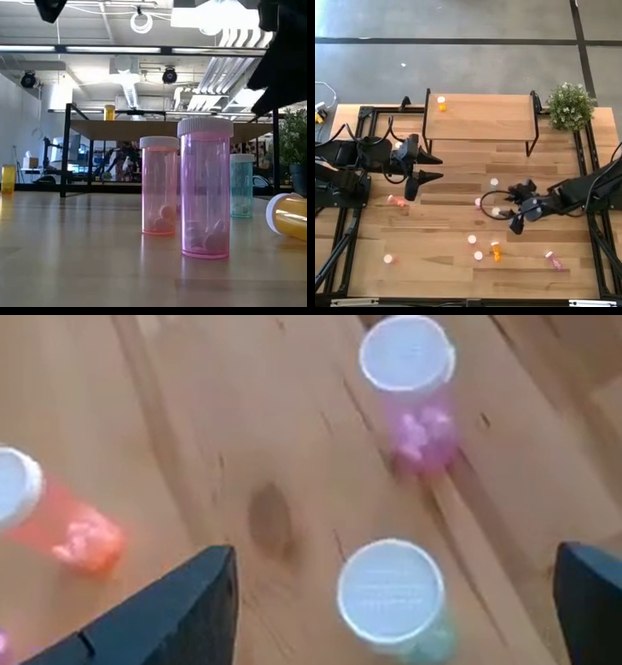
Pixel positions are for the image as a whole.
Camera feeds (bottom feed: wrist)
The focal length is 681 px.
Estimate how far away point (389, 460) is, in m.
0.248
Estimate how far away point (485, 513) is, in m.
0.232
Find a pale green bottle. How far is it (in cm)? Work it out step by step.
Location: (390, 596)
Edge pixels: (341, 619), (446, 595)
Span in the image = √((446 − 341)² + (619 − 595)²) = 108 px
Physical span ≈ 2.6 cm
Depth = focal length × physical span ÷ span in the image = 681 × 2.6 ÷ 108 = 16.4 cm
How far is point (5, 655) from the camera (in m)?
0.247
